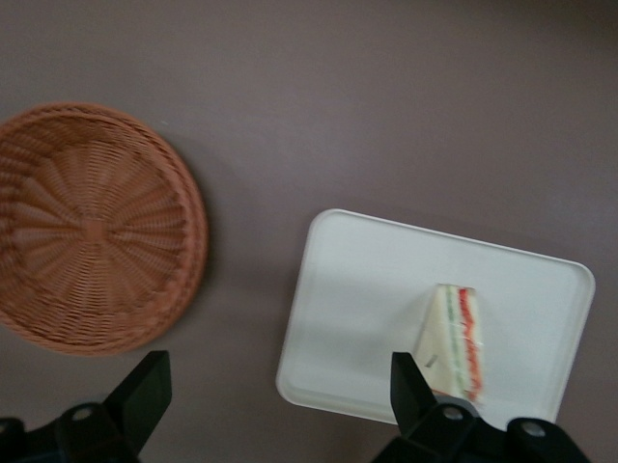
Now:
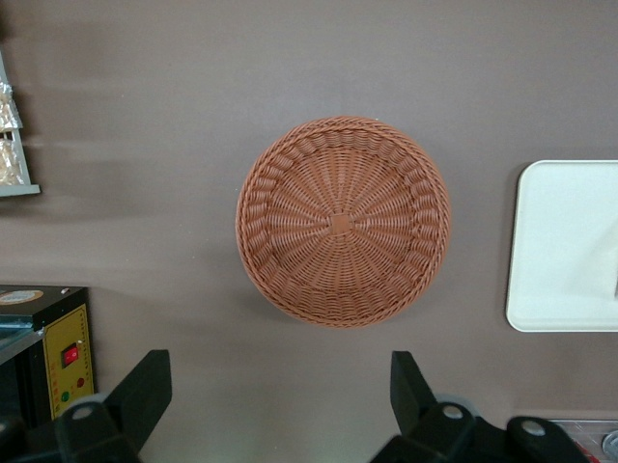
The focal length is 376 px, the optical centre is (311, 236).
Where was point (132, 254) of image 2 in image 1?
out of view
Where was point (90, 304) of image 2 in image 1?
out of view
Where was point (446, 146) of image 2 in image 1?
[237, 169]
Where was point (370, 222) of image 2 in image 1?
[131, 236]
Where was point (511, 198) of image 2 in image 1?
[303, 245]
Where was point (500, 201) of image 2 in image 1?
[290, 245]
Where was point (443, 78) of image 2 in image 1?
[245, 94]
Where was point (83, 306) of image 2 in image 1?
out of view
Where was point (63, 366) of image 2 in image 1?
out of view
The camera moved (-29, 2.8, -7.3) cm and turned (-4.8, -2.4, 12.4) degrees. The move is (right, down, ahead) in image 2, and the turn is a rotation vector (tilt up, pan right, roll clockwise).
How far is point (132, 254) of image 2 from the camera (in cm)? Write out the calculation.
In image 1: out of view, so can't triangulate
Depth by eye ≈ 57.7 cm
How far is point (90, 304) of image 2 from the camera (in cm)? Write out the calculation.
In image 1: out of view, so can't triangulate
Depth by eye ≈ 59.2 cm
